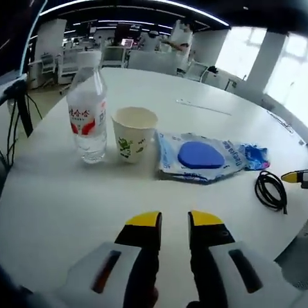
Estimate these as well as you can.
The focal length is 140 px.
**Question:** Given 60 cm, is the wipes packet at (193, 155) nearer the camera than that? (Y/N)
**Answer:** Y.

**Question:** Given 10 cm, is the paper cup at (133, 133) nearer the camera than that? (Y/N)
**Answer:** N.

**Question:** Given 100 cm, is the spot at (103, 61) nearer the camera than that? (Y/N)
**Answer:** N.

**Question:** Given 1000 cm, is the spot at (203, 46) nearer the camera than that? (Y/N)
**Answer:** Y.

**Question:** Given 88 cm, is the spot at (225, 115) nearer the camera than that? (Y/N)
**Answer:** Y.

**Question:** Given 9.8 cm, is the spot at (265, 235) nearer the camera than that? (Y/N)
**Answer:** N.

